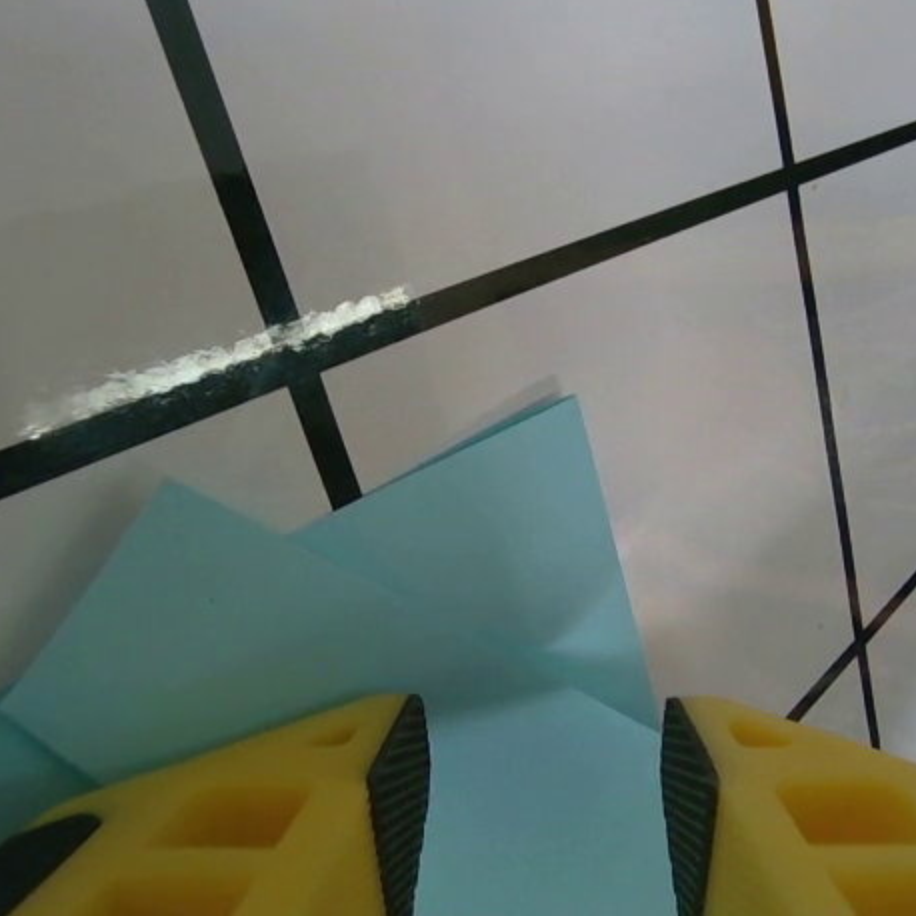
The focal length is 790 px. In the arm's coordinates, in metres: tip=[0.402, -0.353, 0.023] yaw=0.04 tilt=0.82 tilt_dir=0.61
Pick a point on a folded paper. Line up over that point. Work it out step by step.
Folded paper: pixel (477, 559)
Spot straight below the gripper: (483, 702)
Offset right in the image ~ 0.000 m
Offset up in the image ~ 0.019 m
Image right, in the arm's axes = (cos(yaw), sin(yaw)) = (cos(0.04), sin(0.04)) = (0.999, 0.040)
Image up, in the arm's axes = (-sin(yaw), cos(yaw)) = (-0.040, 0.999)
Move = offset right * image right + offset up * image up = 0.000 * (0.999, 0.040) + 0.019 * (-0.040, 0.999) = (-0.001, 0.019) m
New position = tip + move = (0.402, -0.353) + (-0.001, 0.019) = (0.401, -0.334) m
Length of the move = sqrt((-0.001)**2 + 0.019**2) = 0.019 m
Already lined up (within 0.02 m)? 0.019 < 0.02, so yes
